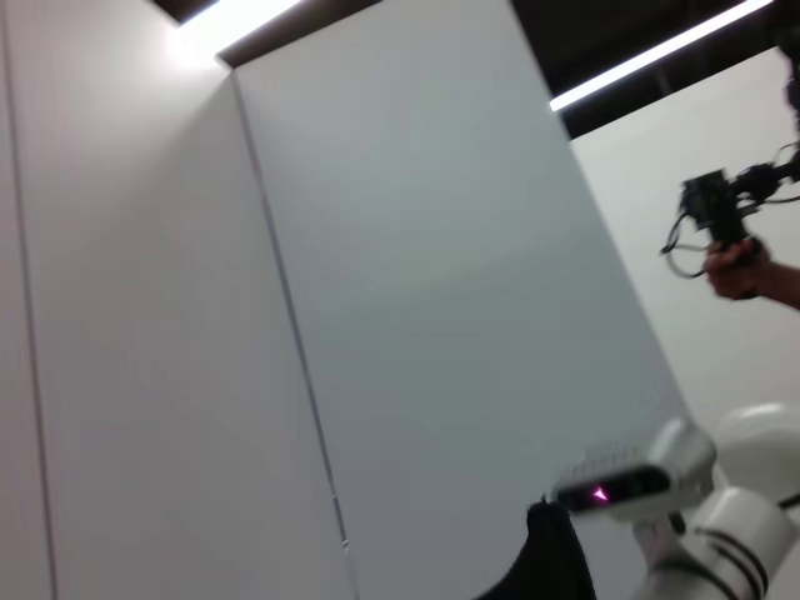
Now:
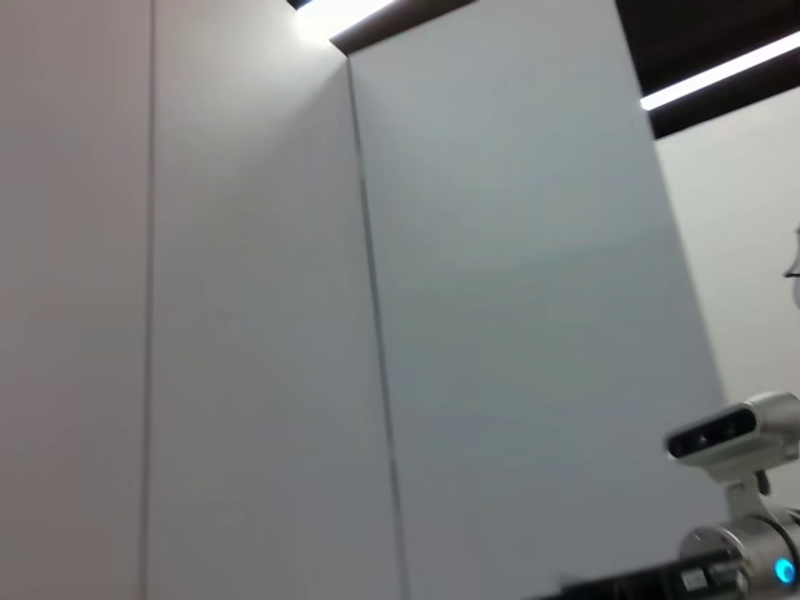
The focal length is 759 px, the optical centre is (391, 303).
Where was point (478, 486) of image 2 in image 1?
[426, 522]
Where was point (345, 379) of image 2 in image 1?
[268, 421]
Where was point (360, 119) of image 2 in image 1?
[254, 135]
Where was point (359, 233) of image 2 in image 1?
[266, 258]
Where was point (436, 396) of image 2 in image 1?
[370, 428]
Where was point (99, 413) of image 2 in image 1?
out of view
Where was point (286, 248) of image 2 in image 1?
[188, 280]
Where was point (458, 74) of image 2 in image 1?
[356, 81]
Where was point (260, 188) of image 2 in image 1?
[152, 215]
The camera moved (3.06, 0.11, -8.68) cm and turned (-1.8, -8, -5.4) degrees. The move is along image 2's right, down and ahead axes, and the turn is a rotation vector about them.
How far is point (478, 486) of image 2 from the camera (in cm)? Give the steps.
Match in image 1: (426, 522)
Lens distortion: small
Corrected for the turn = (426, 522) rotated by (1.8, 8, 5.4) degrees = (513, 507)
Disparity in x = 513 - 478 = 35 px
Pixels from centre = 513 - 391 = 122 px
Depth = (focal length * move right - pixels from centre * move ahead) / disparity = (759 * 3.06 - 122 * (-8.68)) / 35 = (2322.54 - (-1058.96)) / 35 = 3381.5 / 35 = 96.6 cm
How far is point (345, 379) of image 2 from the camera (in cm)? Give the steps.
Match in image 1: (268, 421)
Lens distortion: small
Corrected for the turn = (268, 421) rotated by (1.8, 8, 5.4) degrees = (366, 388)
Disparity in x = 366 - 345 = 21 px
Pixels from centre = 366 - 391 = -25 px
Depth = (focal length * move right - pixels from centre * move ahead) / disparity = (759 * 3.06 - (-25) * (-8.68)) / 21 = (2322.54 - 217) / 21 = 2105.54 / 21 = 100.3 cm
